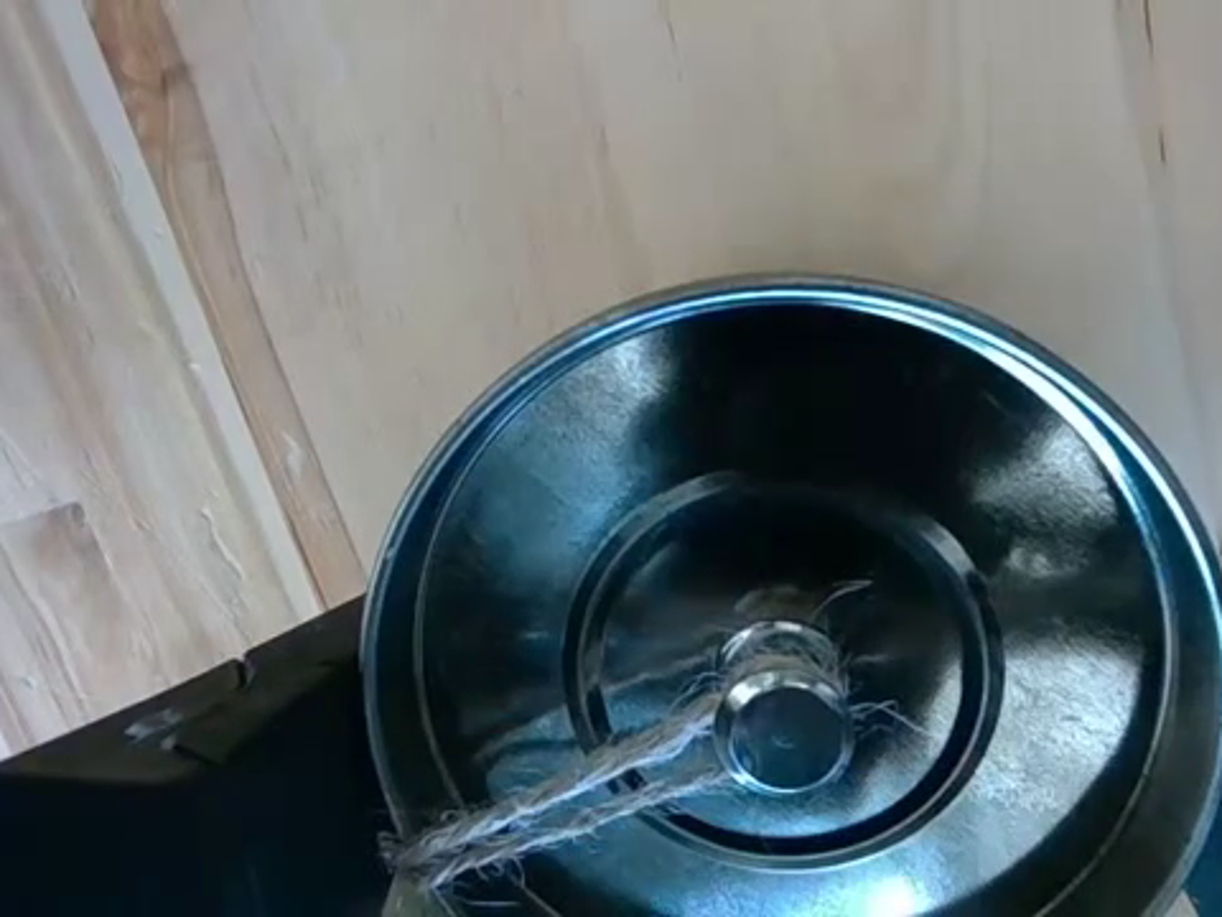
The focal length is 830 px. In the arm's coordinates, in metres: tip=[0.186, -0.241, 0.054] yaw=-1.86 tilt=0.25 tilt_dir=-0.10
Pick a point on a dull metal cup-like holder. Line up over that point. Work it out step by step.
Dull metal cup-like holder: pixel (795, 635)
Going straight down, the gripper lands at: (771, 612)
Error right in the picture: about 0.001 m
Error up in the picture: about 0.006 m, after correcting for the viewing angle (in raw pixels, the point is below the landing spot)
Picture right, in the arm's axes = (cos(yaw), sin(yaw)) = (cos(-1.86), sin(-1.86)) = (-0.285, -0.958)
Picture up, in the arm's axes = (-sin(yaw), cos(yaw)) = (0.958, -0.285)
Move = error right * picture right + error up * picture up = 0.001 * (-0.285, -0.958) + 0.006 * (0.958, -0.285) = (0.005, -0.003) m
Goal = tip + move = (0.186, -0.241) + (0.005, -0.003) = (0.191, -0.244) m
Distance to move = sqrt(0.005^2 + (-0.003)^2) = 0.006 m
Lined up before moving (within 0.02 m)? 0.006 < 0.02, so yes
